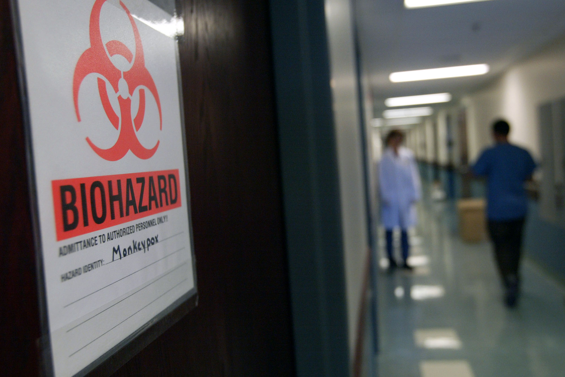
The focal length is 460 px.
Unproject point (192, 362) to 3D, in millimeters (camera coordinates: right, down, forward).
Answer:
(-111, 216, 568)

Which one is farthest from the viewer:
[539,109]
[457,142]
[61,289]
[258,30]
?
[457,142]

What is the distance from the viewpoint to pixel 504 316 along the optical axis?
3.73 metres

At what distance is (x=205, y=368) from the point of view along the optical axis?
2.00 ft

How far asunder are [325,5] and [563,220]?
13.9 feet

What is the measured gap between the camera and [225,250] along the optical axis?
0.70 m

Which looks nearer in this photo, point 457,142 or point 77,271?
point 77,271

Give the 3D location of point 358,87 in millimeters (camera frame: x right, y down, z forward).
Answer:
(568, -753, 3410)

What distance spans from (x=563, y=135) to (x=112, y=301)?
15.7 ft

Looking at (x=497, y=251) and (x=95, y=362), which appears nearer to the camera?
(x=95, y=362)

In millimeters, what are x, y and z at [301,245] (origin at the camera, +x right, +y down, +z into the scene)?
(41, 128, 1022)

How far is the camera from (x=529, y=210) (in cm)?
541

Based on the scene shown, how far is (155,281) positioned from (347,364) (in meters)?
0.75

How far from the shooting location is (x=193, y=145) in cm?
60

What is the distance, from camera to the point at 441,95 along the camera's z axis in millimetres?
8977

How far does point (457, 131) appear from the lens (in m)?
11.3

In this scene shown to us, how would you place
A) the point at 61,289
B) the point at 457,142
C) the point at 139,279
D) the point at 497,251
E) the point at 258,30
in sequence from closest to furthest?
1. the point at 61,289
2. the point at 139,279
3. the point at 258,30
4. the point at 497,251
5. the point at 457,142

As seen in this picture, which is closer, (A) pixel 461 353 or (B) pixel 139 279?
(B) pixel 139 279

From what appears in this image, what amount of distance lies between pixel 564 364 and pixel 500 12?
2.63m

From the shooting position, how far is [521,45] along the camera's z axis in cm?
493

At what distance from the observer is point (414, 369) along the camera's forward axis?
2936 millimetres

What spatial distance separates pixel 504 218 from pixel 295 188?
11.2ft

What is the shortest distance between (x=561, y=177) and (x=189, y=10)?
4.63m
